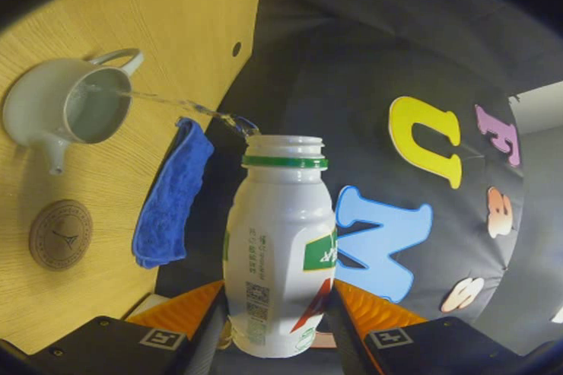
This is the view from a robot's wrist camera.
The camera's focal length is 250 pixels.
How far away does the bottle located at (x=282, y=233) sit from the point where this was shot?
10.1 centimeters.
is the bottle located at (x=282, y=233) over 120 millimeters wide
No.
